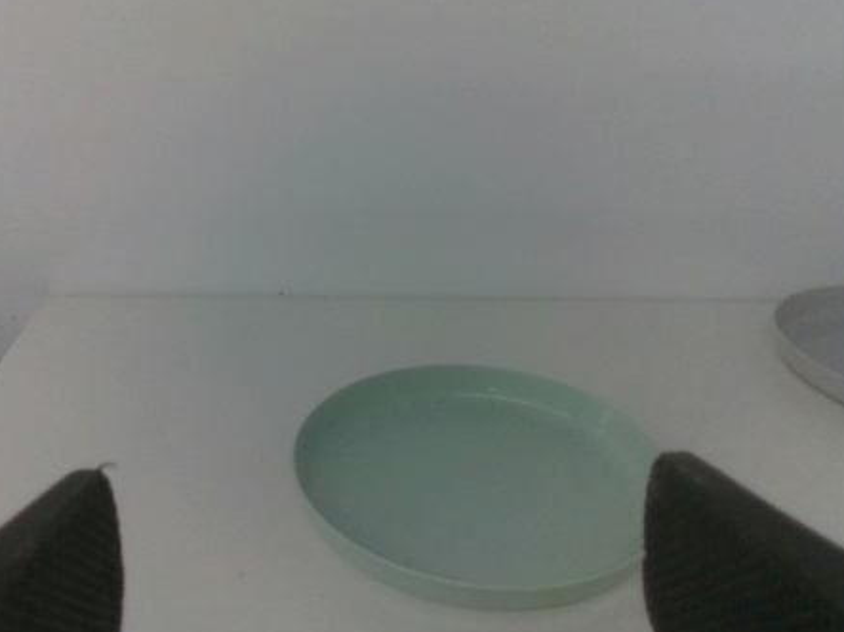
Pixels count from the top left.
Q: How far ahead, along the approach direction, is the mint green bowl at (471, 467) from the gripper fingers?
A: 28.9cm
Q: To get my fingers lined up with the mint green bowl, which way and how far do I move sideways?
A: Right 5.8cm
